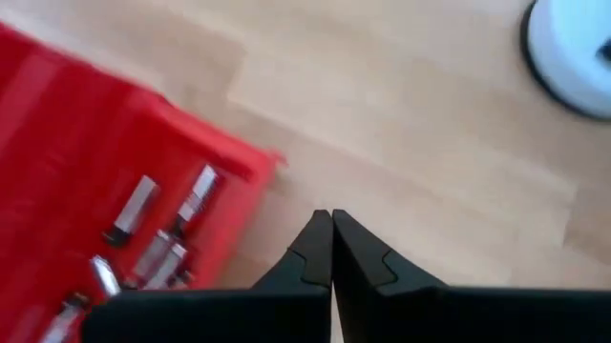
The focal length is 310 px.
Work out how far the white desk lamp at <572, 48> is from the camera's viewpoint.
21.3 cm, roughly.
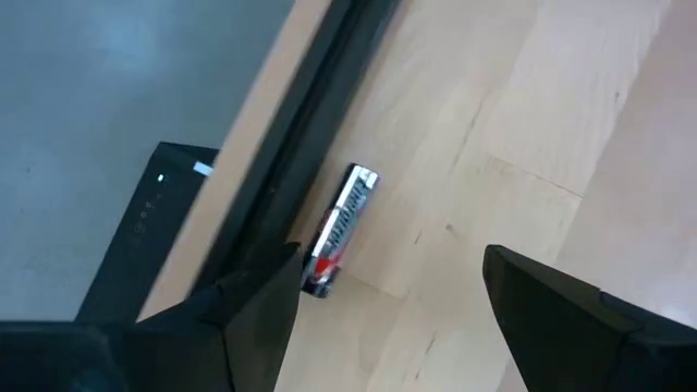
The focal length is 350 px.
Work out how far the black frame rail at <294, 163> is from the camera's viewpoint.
12.2 cm, roughly.
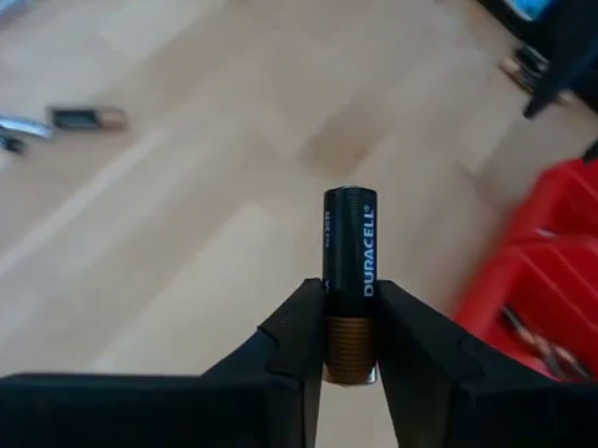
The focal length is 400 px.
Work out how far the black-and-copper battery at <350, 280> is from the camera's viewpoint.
9.9 cm, roughly.
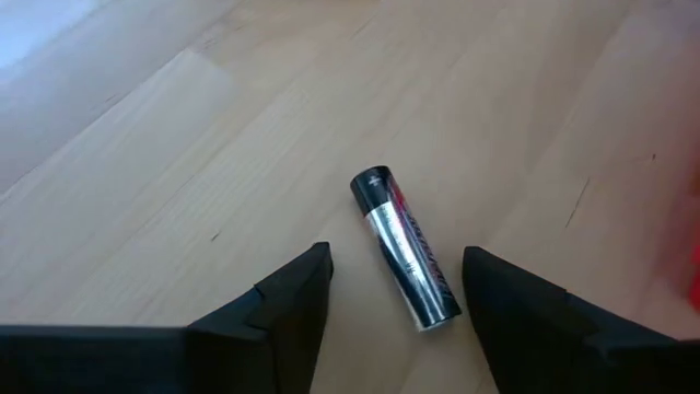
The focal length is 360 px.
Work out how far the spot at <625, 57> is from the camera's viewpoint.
13.3 cm, roughly.
